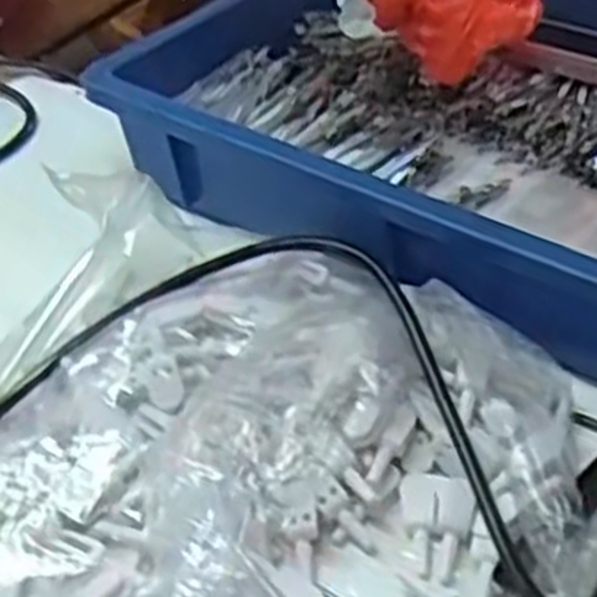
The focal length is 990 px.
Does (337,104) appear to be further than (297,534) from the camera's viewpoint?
Yes

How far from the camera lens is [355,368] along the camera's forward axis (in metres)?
0.422

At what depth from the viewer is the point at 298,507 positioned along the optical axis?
39.6 cm

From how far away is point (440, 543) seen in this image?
0.396 meters

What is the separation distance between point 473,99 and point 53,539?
0.381 meters

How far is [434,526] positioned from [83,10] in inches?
36.01

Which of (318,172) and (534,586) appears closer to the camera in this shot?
(534,586)

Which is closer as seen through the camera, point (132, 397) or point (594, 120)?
point (132, 397)

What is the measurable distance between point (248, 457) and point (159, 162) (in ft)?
0.791

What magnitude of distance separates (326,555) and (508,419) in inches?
3.72

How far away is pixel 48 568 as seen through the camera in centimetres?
36.6

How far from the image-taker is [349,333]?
0.431 meters

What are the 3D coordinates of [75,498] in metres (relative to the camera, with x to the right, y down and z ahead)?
(-0.087, 0.078, 0.390)

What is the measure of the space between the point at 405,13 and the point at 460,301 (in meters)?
0.256

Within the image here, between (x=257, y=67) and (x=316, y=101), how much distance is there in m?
0.059

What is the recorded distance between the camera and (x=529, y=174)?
594mm

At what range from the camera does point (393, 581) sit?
0.387 metres

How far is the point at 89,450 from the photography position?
16.08 inches

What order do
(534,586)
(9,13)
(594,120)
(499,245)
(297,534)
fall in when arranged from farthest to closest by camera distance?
(9,13) → (594,120) → (499,245) → (297,534) → (534,586)

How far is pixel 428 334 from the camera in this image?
45.2 cm

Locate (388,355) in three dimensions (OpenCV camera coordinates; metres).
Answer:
(0.041, 0.026, 0.444)

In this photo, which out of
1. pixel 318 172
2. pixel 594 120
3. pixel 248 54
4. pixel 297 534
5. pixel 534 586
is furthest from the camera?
pixel 248 54

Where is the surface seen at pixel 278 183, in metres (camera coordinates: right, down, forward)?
(-0.010, -0.059, 0.516)
